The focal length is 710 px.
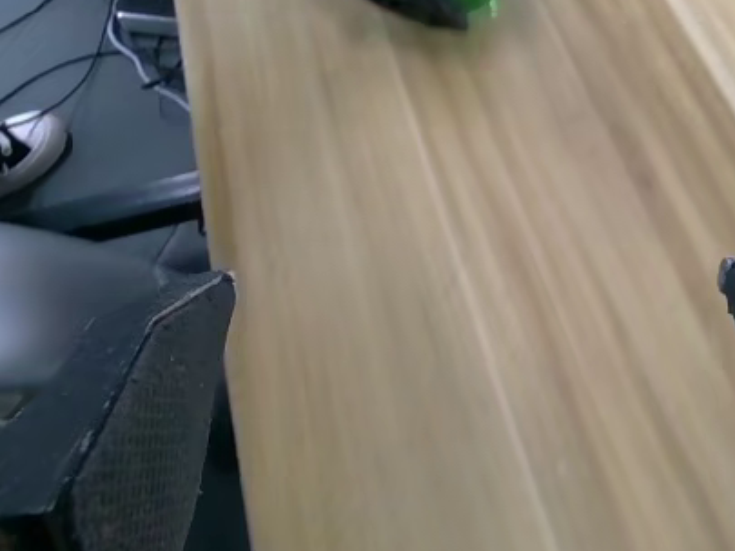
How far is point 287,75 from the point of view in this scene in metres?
0.324

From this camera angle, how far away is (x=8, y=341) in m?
0.365

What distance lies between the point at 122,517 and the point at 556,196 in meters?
0.239

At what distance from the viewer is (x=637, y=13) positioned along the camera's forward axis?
312mm

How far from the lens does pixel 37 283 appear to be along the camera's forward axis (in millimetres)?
381

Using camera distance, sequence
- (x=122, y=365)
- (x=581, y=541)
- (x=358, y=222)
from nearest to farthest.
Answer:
(x=122, y=365), (x=581, y=541), (x=358, y=222)

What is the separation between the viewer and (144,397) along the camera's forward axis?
7.5 cm

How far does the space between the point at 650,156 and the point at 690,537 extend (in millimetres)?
143

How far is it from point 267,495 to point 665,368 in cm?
14.6

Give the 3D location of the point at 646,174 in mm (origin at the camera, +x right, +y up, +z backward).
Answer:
(113, 40, -279)

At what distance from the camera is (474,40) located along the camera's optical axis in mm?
317

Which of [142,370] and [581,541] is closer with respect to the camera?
[142,370]

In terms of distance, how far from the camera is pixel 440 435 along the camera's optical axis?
0.252 metres

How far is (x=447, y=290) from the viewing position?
272mm

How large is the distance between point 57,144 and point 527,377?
47.53 inches

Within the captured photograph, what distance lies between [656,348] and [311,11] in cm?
22.0

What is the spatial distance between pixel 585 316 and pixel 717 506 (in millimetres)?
76

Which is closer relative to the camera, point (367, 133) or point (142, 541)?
point (142, 541)

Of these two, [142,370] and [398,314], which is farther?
[398,314]

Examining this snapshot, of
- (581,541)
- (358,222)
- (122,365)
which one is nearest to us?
(122,365)

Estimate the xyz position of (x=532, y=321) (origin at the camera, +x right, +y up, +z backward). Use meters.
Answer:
(0.061, -0.017, -0.263)

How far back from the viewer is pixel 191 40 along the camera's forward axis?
34.2cm

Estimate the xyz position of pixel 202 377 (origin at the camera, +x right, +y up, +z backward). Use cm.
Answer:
(-2.1, -1.3, -9.3)
